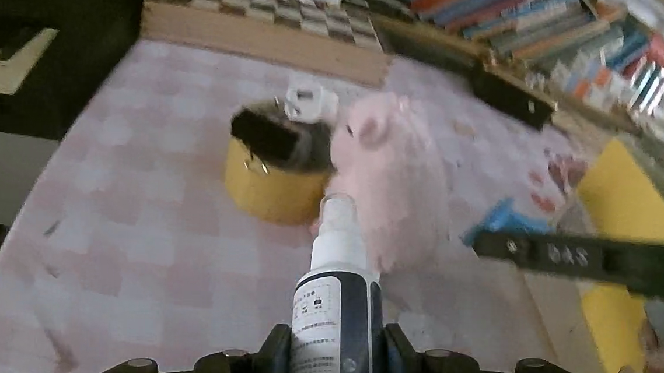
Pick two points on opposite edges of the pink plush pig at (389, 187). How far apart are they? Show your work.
True span ≈ 10.7 cm
Opposite edges: (355, 102), (420, 262)
Apparent span = √((420 - 355)² + (262 - 102)²) = 173 px
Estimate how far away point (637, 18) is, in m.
0.696
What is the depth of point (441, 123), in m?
0.482
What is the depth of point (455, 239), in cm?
34.0
